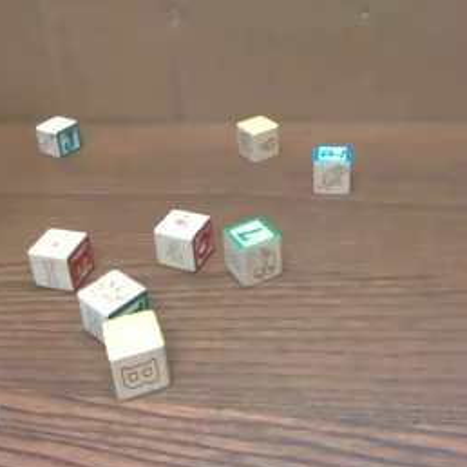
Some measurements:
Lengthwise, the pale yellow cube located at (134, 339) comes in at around four centimetres.
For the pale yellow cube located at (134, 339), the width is three centimetres.
